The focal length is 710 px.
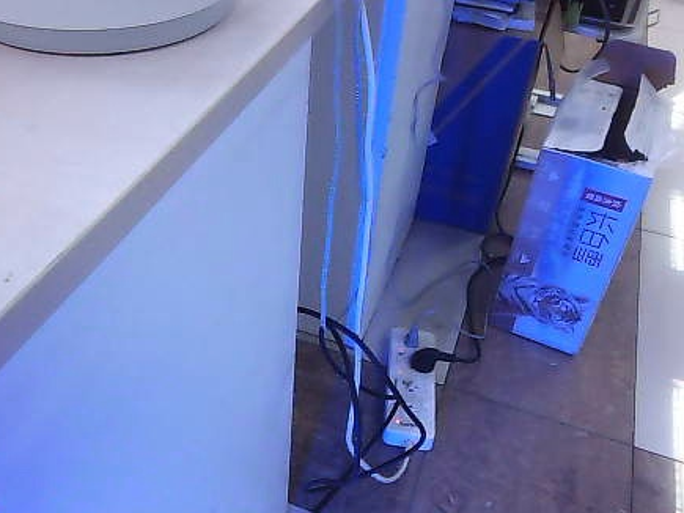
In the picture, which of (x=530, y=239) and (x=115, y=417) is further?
(x=530, y=239)

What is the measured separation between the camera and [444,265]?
1525 millimetres

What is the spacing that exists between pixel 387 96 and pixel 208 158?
576 mm

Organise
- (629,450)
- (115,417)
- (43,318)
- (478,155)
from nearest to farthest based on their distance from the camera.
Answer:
1. (43,318)
2. (115,417)
3. (629,450)
4. (478,155)

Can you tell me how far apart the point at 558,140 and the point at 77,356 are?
94.8 cm

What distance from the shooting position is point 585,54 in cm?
157.2

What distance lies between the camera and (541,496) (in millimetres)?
1118

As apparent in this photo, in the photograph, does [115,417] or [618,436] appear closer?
[115,417]

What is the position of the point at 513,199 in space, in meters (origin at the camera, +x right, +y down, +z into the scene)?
(0.400, -0.135, 1.706)

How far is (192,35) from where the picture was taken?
476 mm

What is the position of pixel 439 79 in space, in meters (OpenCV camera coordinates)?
(0.189, -0.345, 1.405)

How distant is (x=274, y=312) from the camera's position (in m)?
0.711

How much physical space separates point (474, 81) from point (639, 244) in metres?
0.538

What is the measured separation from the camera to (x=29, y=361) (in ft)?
1.042

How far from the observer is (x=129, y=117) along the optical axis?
15.59 inches

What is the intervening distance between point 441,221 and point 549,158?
1.735 ft

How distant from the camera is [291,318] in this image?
0.784 meters

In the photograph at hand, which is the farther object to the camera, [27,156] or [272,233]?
[272,233]

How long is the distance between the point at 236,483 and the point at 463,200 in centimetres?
102.0

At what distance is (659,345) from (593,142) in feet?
1.560

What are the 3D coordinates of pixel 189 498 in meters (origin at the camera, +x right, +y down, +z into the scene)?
(-0.127, 0.200, 0.590)

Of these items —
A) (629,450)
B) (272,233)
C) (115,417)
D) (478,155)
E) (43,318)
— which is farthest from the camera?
(478,155)

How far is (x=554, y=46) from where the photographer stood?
4.957 ft
